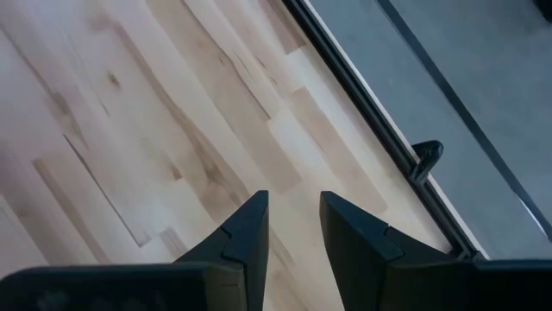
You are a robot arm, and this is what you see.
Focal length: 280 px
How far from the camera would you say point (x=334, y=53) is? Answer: It's 17.1 inches away.
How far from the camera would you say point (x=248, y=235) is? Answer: It's 2.7 inches away.
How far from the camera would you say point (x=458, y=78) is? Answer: It's 62.5 inches away.
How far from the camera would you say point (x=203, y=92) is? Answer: It's 15.4 inches away.
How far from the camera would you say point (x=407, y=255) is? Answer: It's 2.5 inches away.
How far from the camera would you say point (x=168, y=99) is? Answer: It's 14.9 inches away.
